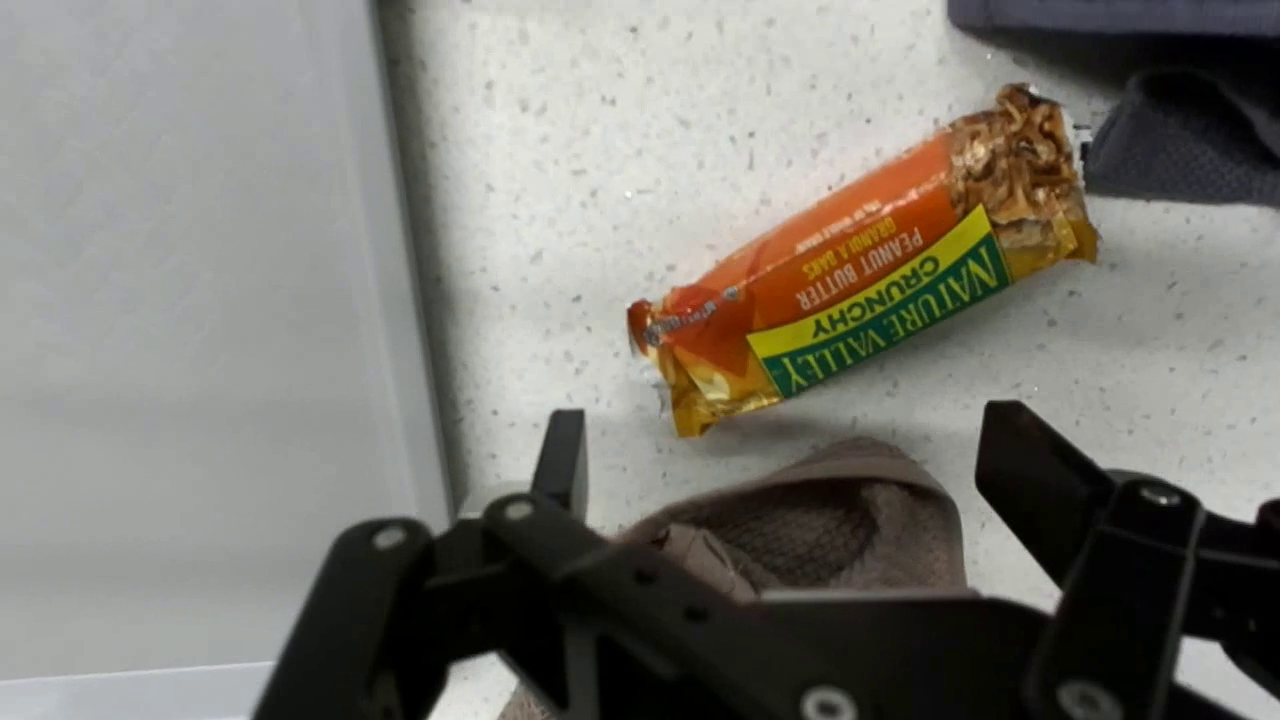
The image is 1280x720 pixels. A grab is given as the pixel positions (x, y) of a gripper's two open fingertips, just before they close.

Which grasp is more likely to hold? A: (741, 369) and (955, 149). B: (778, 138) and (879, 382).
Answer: B

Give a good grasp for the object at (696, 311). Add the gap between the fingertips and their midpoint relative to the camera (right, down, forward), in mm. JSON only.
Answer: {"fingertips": [[803, 122], [875, 386]], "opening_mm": 82, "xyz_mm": [54, -24, 202]}

